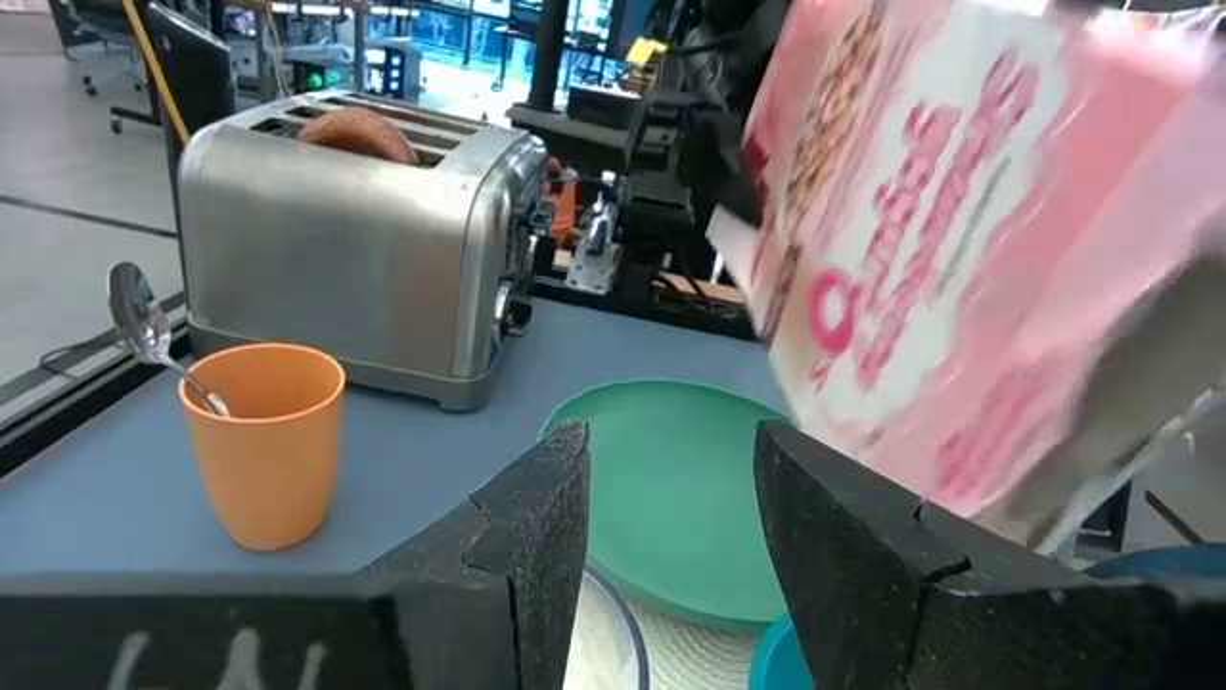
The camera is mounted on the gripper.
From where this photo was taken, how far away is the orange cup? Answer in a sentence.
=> The estimated depth of the orange cup from the camera is 31.7 centimetres.
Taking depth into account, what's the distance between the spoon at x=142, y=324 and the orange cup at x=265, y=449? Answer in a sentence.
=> The 3D distance between the spoon at x=142, y=324 and the orange cup at x=265, y=449 comes to 8.3 centimetres.
